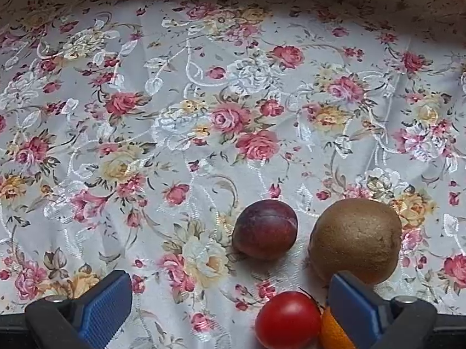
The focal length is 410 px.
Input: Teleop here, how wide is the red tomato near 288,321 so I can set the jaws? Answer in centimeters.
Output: That'd be about 3.7 cm.
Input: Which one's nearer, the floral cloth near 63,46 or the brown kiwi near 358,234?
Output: The closer one is the brown kiwi.
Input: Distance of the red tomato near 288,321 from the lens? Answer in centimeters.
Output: Looks like 20.7 cm.
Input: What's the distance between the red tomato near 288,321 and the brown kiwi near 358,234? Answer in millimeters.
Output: Somewhere around 59 mm.
